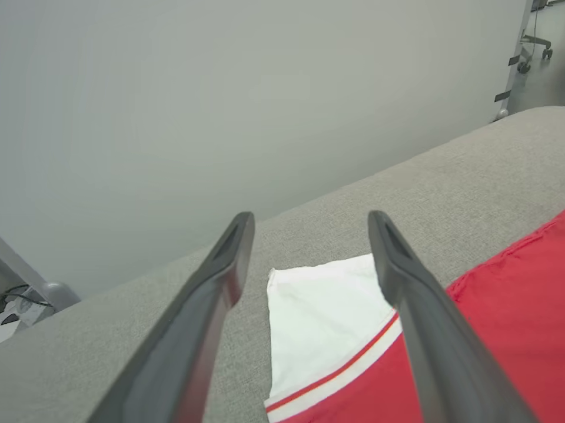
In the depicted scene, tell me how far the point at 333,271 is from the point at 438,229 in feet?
0.423

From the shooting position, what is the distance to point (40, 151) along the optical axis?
444 mm

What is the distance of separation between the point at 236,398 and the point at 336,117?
527 mm

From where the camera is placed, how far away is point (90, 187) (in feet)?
1.644

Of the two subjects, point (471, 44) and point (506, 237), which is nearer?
point (506, 237)

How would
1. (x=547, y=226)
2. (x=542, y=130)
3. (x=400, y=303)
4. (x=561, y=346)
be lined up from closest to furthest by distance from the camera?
(x=400, y=303) → (x=561, y=346) → (x=547, y=226) → (x=542, y=130)

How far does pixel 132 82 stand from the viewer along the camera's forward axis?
0.436 m

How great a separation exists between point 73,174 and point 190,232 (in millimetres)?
232

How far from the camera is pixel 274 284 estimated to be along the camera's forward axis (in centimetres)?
29.6

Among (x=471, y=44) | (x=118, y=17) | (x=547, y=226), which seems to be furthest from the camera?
(x=471, y=44)

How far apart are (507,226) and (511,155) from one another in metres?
0.175

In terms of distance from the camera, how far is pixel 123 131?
1.543 ft

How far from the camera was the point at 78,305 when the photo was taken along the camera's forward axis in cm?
36.7

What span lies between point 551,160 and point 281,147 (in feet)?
1.445

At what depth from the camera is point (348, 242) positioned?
326 millimetres

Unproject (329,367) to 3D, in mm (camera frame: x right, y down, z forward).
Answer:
(37, 121, 223)

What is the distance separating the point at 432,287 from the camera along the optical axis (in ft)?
0.234

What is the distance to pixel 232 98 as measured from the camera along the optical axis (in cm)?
50.0

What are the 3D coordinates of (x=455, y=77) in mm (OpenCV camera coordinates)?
(416, -324, 649)

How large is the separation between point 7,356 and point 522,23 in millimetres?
1129

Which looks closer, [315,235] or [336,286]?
[336,286]

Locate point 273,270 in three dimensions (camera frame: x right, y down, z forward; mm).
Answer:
(-9, 63, 309)

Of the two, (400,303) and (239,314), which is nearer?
(400,303)
